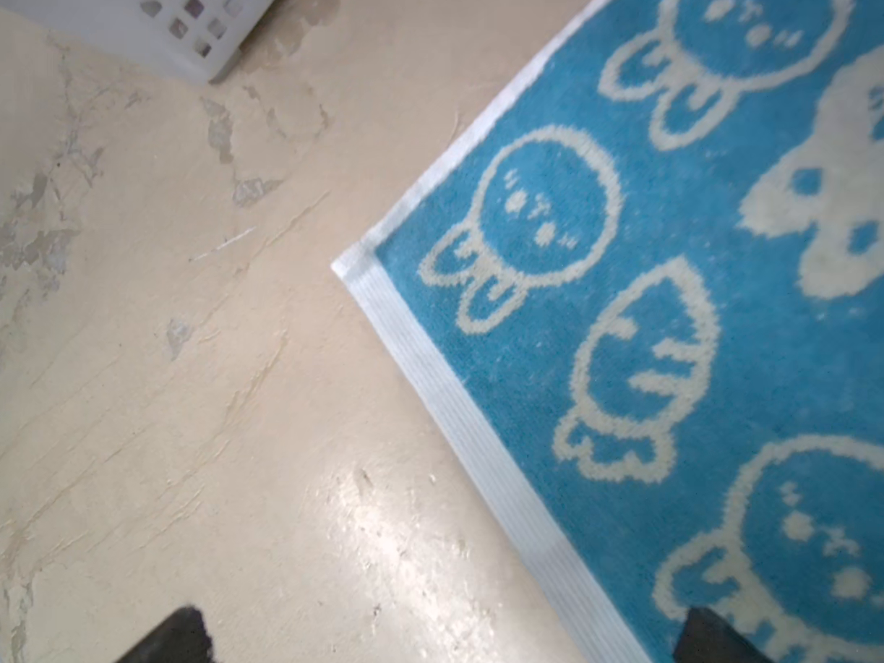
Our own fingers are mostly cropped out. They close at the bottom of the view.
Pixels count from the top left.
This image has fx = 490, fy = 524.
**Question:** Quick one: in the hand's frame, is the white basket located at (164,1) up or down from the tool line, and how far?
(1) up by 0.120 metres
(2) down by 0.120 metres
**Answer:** (1)

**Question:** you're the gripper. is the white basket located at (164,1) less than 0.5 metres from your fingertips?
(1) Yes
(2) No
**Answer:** (1)

